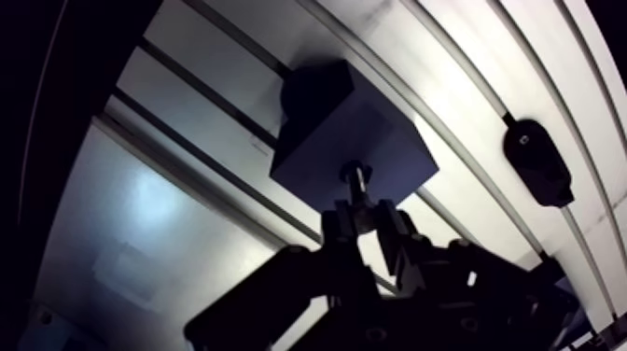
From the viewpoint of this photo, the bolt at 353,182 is 20 centimetres away.
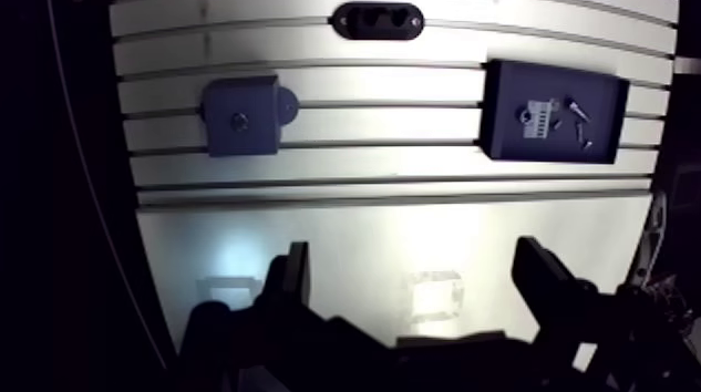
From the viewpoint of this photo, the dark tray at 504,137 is 52 centimetres away.
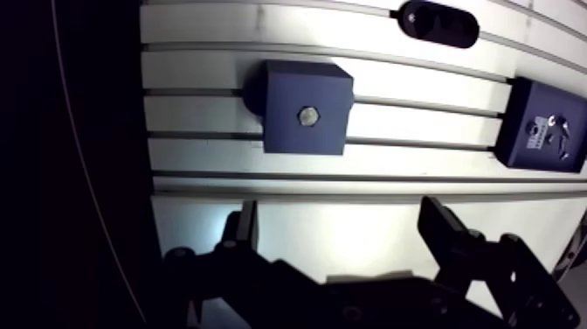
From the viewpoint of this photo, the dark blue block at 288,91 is 28 centimetres away.
